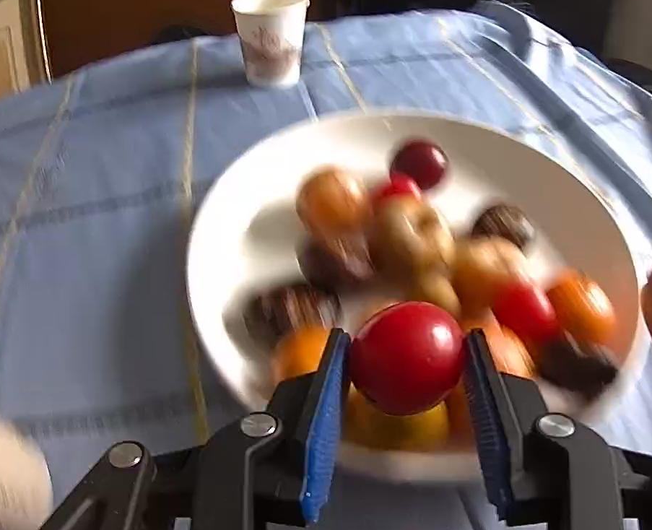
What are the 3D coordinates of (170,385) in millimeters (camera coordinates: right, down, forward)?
(-82, 62, 216)

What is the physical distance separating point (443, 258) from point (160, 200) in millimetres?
204

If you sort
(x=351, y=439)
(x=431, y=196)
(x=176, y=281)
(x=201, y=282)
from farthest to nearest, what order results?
(x=431, y=196), (x=176, y=281), (x=201, y=282), (x=351, y=439)

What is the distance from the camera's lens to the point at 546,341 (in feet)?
0.568

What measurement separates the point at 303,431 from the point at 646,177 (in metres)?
0.387

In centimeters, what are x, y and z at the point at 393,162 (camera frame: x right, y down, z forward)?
(4.2, -6.5, 27.6)

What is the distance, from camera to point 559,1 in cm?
110.5

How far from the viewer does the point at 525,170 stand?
28.7cm

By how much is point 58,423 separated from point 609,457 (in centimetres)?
24.5

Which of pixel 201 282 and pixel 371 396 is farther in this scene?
pixel 201 282

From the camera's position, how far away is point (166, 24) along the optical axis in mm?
1016

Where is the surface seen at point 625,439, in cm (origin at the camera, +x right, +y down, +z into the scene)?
(15.3, 9.7, 18.3)

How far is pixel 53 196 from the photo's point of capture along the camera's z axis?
313 mm

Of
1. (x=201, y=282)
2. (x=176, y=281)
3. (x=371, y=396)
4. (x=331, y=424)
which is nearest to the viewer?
(x=331, y=424)

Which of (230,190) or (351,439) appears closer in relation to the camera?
(351,439)

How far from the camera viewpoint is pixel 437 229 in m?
0.226

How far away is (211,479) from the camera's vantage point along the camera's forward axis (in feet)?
0.222

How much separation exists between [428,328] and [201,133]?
30.6 cm

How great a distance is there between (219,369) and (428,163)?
177 mm

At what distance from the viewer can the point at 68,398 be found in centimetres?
20.9

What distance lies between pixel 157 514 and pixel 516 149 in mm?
308

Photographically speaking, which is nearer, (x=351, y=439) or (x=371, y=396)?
(x=371, y=396)

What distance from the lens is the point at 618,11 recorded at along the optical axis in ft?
3.843
